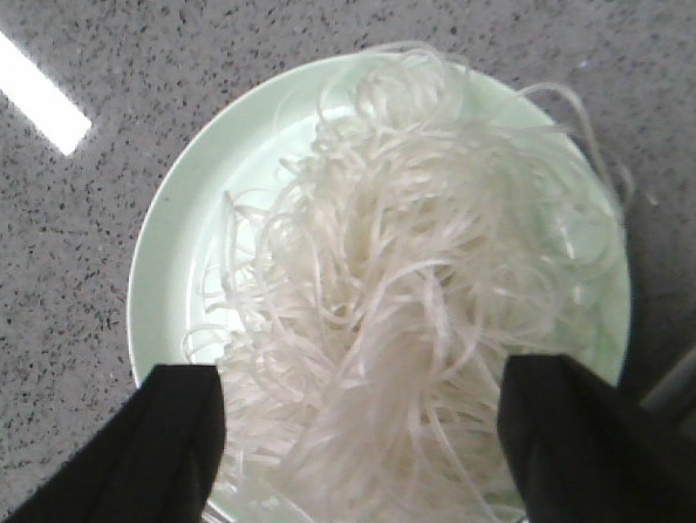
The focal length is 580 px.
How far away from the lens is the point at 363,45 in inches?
9.70

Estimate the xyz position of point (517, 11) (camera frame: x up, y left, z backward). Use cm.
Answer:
(10.2, -6.9, -23.3)

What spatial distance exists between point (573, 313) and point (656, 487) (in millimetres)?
120

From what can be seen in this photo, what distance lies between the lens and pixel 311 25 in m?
0.25

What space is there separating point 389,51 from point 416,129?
0.07 m

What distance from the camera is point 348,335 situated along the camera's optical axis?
0.556 ft

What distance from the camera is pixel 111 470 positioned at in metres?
0.10

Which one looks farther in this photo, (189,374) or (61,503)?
(189,374)

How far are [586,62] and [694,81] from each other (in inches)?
1.55

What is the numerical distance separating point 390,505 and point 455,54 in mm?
170

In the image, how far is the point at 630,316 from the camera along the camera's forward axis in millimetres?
209

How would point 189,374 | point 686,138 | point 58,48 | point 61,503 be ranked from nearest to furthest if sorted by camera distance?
point 61,503, point 189,374, point 686,138, point 58,48

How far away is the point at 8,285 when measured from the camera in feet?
0.88

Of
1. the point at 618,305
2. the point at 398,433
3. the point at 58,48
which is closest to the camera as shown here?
the point at 398,433

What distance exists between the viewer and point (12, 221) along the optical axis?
10.66 inches

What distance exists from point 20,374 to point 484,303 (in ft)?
0.69

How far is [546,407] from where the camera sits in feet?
0.34

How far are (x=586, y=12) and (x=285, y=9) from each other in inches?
4.97

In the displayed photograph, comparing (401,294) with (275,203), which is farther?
(275,203)

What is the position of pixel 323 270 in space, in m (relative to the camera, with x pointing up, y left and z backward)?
(-0.003, 0.007, -0.180)

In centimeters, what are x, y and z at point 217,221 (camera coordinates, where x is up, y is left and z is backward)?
(1.7, 5.5, -24.3)

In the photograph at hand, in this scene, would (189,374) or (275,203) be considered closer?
(189,374)

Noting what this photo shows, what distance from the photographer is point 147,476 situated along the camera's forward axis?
9.6 cm
